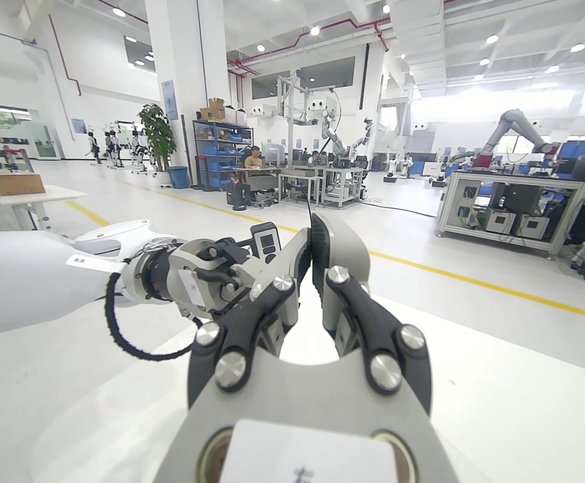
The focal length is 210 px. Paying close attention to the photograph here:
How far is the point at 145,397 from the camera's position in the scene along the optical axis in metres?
0.333

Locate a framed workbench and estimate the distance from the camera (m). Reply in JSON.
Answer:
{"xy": [508, 205], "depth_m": 2.722}

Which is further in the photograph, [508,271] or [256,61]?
[256,61]

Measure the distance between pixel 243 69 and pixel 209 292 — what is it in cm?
865.4

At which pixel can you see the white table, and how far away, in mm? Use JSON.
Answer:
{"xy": [493, 411], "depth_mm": 338}

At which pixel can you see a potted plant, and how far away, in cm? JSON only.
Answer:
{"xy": [154, 124], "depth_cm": 441.2}

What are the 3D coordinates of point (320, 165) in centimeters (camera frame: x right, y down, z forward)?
(21.0, -121.7, 412.7)

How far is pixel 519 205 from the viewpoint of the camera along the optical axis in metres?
2.632

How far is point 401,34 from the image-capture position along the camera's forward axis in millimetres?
4390

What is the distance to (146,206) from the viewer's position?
11.421 ft

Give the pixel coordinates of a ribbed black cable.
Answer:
(107, 311)

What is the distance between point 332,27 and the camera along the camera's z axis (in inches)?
205.78

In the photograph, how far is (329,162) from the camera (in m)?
4.155

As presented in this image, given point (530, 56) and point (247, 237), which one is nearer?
point (247, 237)

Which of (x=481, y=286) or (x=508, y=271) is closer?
(x=481, y=286)

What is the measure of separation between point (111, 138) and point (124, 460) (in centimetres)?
843.8

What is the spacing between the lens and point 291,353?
0.419 meters

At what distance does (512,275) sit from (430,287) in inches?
38.14

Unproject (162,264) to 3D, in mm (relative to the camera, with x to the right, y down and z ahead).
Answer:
(-147, 38, 202)

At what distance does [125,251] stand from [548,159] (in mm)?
4035

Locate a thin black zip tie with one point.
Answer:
(309,213)

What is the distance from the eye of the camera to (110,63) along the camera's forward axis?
571.4 cm
